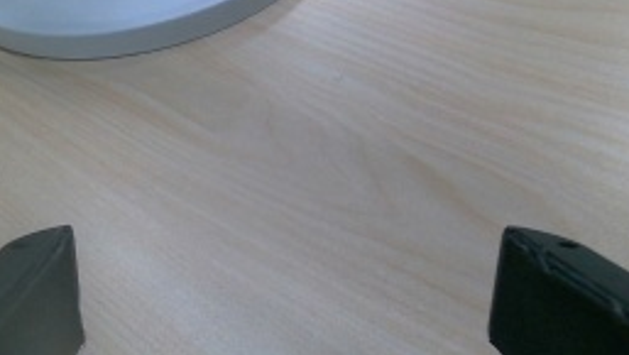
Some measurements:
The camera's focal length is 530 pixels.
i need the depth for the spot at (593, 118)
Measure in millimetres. 197 mm
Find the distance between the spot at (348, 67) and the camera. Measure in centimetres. 21.8 cm
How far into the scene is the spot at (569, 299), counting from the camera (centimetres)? 8.1 cm
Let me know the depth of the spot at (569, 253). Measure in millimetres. 88 mm
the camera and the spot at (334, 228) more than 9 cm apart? Yep
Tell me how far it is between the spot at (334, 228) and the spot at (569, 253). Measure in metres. 0.088 m
